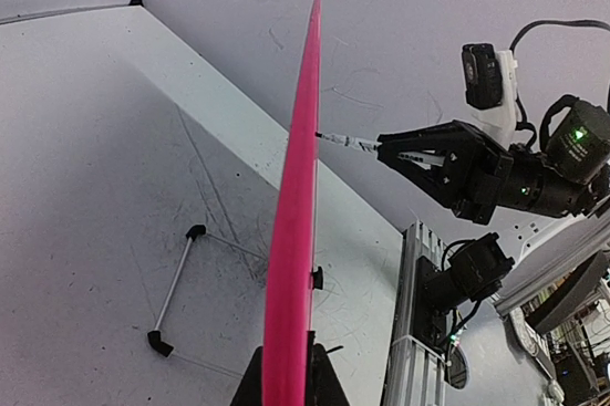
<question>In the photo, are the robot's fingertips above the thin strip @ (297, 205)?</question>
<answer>No.</answer>
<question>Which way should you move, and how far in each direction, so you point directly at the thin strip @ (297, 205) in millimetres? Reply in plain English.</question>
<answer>Go 1mm right and 53mm up.</answer>
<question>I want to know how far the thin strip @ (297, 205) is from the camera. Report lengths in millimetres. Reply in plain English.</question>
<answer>Roughly 65mm from the viewpoint.</answer>
